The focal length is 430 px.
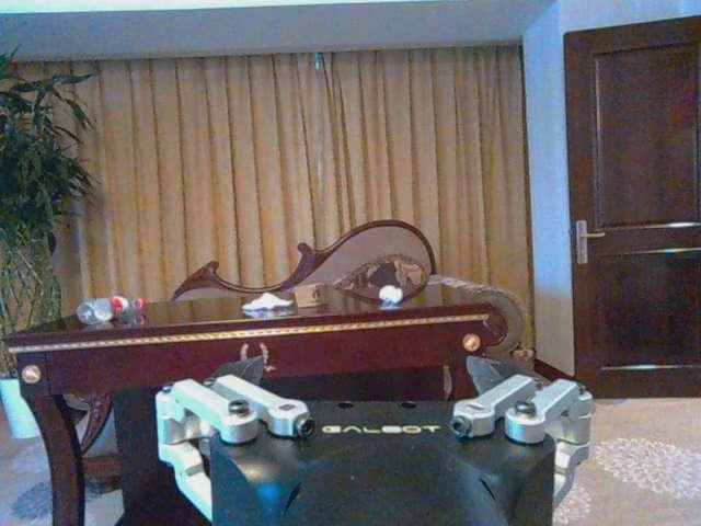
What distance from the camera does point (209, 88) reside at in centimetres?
306.1

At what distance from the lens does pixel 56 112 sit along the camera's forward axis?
294.5 cm

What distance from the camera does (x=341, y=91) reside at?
3138mm

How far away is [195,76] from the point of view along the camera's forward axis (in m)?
3.051

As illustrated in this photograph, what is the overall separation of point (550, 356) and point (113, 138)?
3331 mm

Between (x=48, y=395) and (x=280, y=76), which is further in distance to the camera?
(x=280, y=76)

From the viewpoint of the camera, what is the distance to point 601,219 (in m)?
2.321

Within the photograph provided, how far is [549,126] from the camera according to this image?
254.7 centimetres

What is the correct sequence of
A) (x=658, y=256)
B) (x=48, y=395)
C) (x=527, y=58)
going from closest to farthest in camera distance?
(x=48, y=395)
(x=658, y=256)
(x=527, y=58)

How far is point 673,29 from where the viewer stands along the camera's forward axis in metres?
2.221

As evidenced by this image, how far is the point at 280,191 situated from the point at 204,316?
2119 mm

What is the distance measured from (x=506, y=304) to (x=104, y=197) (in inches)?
109.82

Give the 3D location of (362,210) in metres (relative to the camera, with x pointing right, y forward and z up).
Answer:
(0.118, 3.203, 0.414)

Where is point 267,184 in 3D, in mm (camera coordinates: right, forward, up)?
(-572, 3127, 598)

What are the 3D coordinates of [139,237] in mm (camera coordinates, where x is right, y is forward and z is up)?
(-1497, 3090, 212)

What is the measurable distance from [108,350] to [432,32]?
275.2cm

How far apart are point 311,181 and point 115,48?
1.533 metres

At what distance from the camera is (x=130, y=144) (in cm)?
304.3

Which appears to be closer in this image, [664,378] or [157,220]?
[664,378]

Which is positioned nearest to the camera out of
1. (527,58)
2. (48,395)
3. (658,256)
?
(48,395)

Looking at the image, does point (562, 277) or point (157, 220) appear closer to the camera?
point (562, 277)

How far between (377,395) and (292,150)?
7.038ft

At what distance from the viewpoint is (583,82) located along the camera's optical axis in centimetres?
230.0
